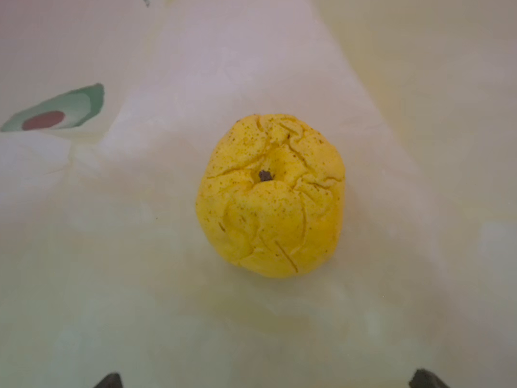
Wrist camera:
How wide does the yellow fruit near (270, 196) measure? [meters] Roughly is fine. Best guess: 0.07 meters.
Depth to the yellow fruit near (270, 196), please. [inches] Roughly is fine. Maybe 5 inches.
